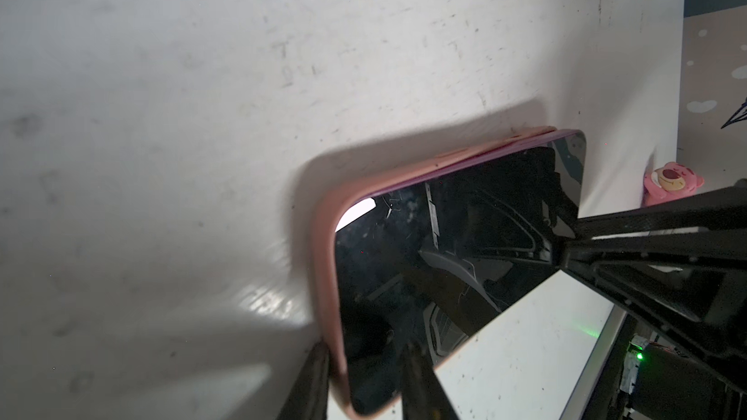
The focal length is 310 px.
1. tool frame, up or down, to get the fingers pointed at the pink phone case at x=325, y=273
Move up.
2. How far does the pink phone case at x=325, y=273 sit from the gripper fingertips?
That's about 2.9 cm.
